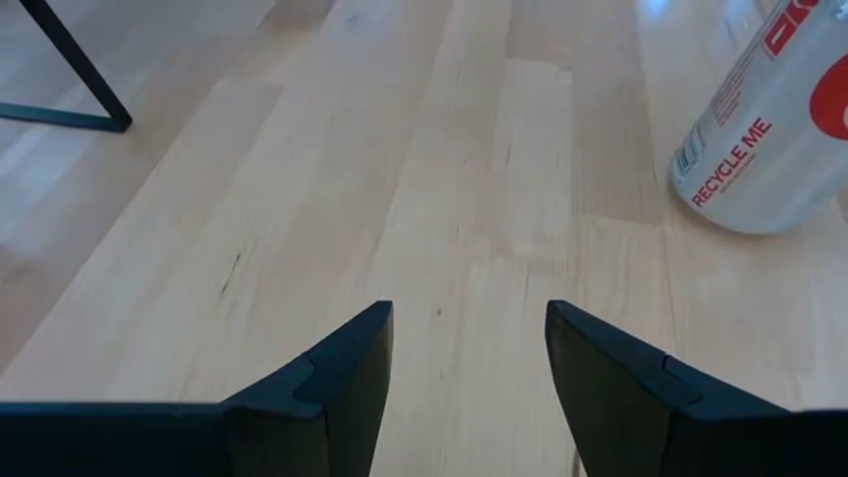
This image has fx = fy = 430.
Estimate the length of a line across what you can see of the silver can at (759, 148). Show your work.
Physical size ≈ 9.2 cm
Edges: (759, 29), (759, 233)
Apparent size = 233 − 29 = 204 px
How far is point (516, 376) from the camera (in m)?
0.18
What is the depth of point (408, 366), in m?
0.18
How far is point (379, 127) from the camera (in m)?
0.26
